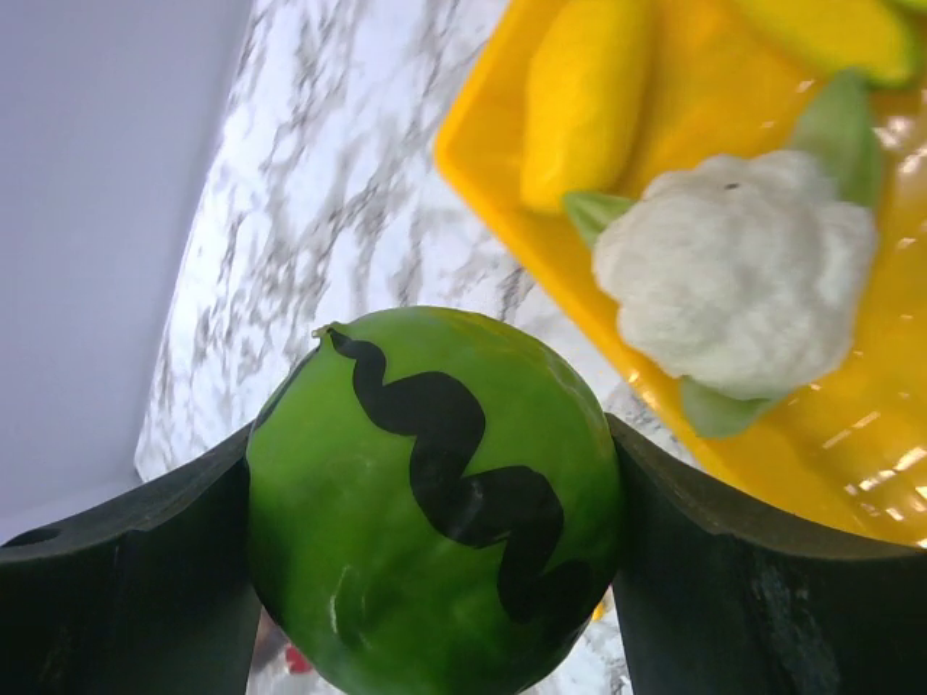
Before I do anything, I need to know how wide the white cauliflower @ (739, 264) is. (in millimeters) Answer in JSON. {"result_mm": 114}
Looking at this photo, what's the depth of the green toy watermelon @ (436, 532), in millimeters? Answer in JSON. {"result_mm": 86}
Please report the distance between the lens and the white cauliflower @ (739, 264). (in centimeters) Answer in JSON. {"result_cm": 22.6}
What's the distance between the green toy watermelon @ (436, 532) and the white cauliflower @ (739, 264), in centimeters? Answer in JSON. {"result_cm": 19.1}
